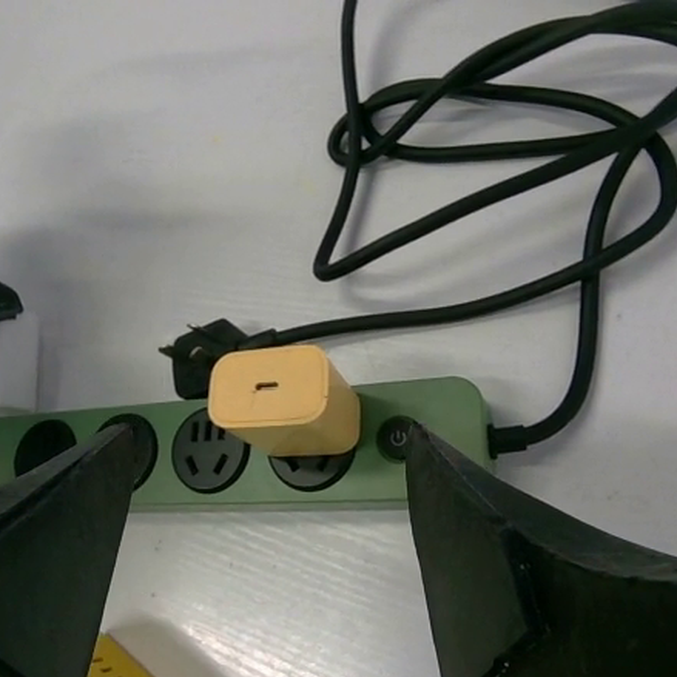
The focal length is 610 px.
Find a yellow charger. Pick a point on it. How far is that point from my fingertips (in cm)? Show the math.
Where the fingertips would meet: at (266, 442), depth ≈ 14.9 cm
Yellow charger: at (278, 398), depth ≈ 19.8 cm
Forward = object depth - fingertip depth = 19.8 - 14.9 = 4.9 cm
Right of the fingertips ≈ 0.2 cm
Down from the fingertips ≈ -0.8 cm
Total distance = sqrt(forward^2 + right^2 + down^2) = sqrt(4.9^2 + 0.2^2 + (-0.8)^2) = 5.0 cm
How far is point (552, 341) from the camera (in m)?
0.24
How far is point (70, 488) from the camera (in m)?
0.11
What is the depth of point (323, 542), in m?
0.25
